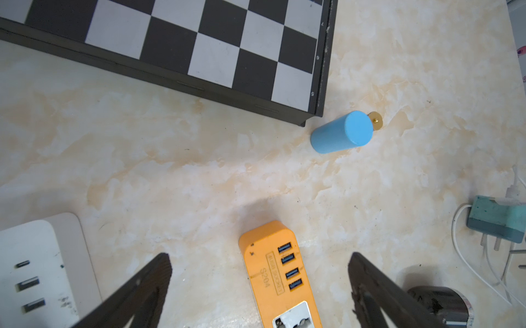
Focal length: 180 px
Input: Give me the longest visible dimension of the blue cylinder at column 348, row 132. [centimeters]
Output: 6.0 centimetres
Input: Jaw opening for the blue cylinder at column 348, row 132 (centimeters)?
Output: 2.7 centimetres
